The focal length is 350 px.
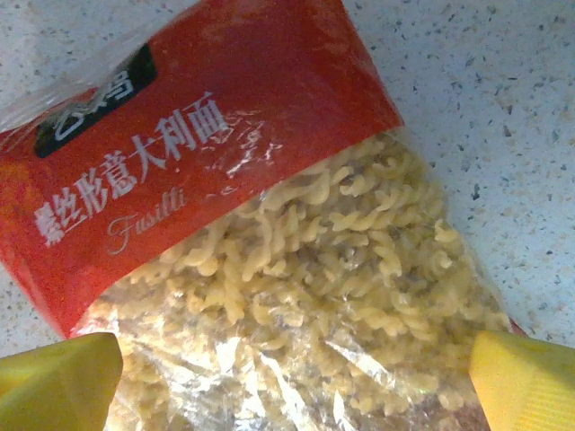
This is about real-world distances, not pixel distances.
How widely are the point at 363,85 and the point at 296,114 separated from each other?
2.3 centimetres

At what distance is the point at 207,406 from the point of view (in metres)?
0.12

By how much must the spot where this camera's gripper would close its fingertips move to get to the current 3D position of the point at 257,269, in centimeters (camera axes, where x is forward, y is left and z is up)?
(1.4, 1.1, 1.9)

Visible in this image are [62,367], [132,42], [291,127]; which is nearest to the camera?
[62,367]

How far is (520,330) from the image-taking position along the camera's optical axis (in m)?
0.14

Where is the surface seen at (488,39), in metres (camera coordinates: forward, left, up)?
(0.137, -0.079, 0.071)

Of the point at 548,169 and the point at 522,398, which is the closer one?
the point at 522,398

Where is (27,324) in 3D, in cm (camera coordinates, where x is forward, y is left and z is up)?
(17.2, 12.9, -5.2)

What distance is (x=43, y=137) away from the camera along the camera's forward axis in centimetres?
11.5

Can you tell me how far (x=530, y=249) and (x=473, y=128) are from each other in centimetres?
5.3

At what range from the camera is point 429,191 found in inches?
4.30

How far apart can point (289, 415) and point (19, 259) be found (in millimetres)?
109

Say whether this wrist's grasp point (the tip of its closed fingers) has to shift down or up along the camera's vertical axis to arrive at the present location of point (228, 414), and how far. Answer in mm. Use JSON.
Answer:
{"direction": "down", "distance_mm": 33}

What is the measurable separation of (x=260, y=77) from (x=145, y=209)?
0.05 metres

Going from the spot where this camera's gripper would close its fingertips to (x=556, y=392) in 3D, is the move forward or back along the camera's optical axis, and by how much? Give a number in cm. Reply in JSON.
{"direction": "back", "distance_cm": 2.9}

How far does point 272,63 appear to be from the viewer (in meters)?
0.10

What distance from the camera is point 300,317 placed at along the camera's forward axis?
0.11m

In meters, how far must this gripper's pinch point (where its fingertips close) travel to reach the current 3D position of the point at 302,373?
0.02

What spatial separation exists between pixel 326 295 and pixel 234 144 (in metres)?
0.05

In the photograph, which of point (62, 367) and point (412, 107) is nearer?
point (62, 367)

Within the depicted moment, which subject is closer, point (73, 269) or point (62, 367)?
point (62, 367)

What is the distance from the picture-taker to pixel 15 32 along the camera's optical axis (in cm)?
16.7

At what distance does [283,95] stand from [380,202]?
43 mm

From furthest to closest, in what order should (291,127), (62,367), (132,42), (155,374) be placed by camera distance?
(132,42), (155,374), (291,127), (62,367)

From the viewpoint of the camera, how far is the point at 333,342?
0.11 m

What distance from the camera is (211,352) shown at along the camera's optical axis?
0.12 meters

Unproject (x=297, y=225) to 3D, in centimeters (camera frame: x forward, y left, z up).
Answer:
(10.5, -0.3, -0.2)
